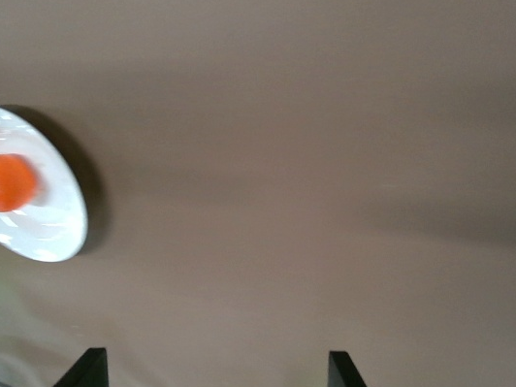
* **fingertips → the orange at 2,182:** 16.6 inches
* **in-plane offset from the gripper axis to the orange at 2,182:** 11.2 inches left, 2.9 inches up
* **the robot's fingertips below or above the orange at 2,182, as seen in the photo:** below
